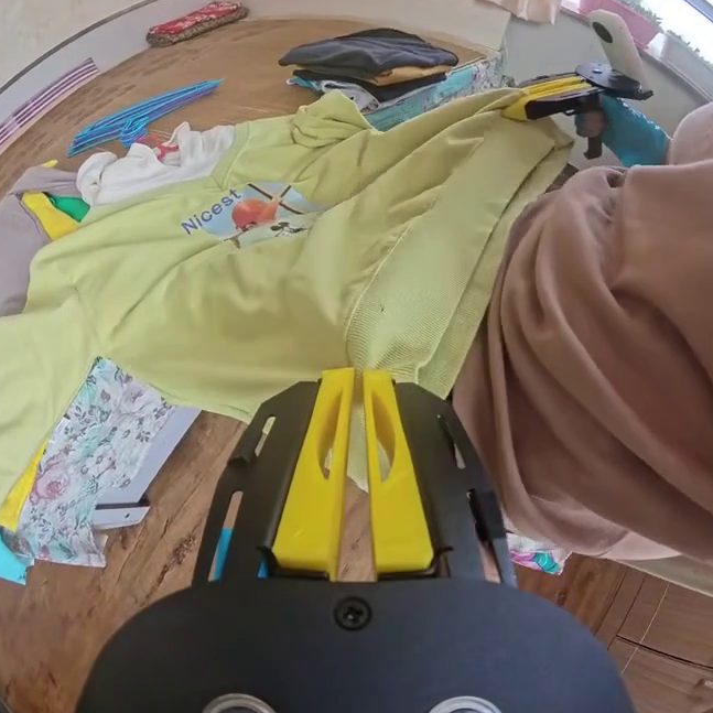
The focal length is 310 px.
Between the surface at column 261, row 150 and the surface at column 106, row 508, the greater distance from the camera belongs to the surface at column 106, row 508.
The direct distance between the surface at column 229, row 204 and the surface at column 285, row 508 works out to 46 centimetres.
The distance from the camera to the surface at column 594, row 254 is 16 centimetres.
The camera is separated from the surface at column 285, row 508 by 7 centimetres.
